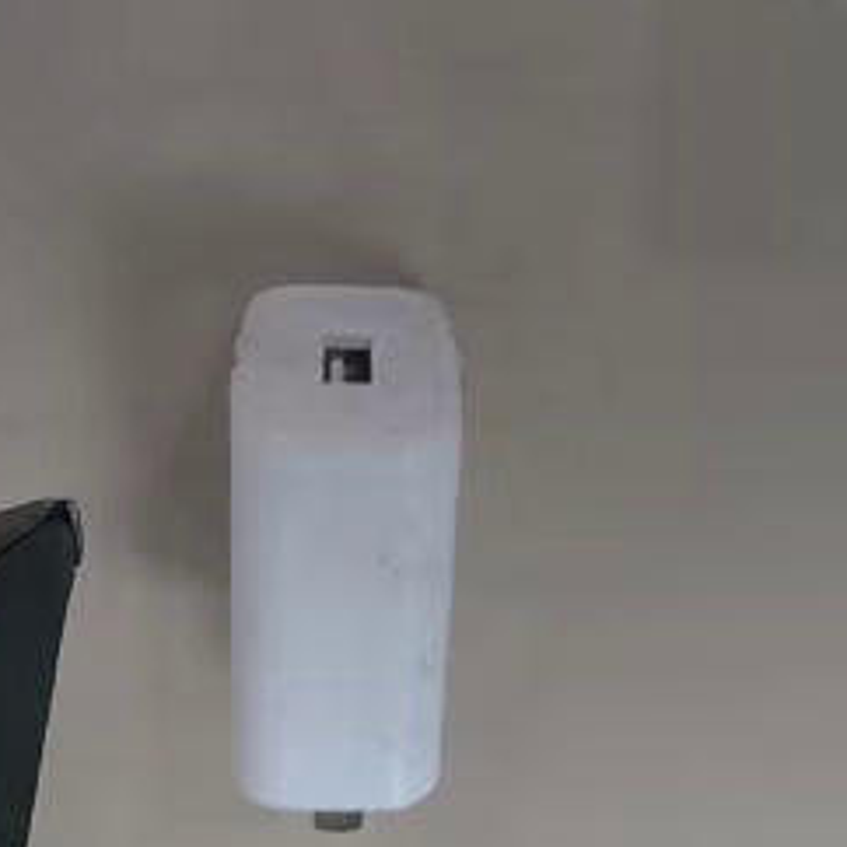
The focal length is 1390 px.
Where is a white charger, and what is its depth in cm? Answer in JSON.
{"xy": [341, 551], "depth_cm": 13.0}
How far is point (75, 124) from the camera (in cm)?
13.9
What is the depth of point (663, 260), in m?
0.148
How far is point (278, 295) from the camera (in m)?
0.141
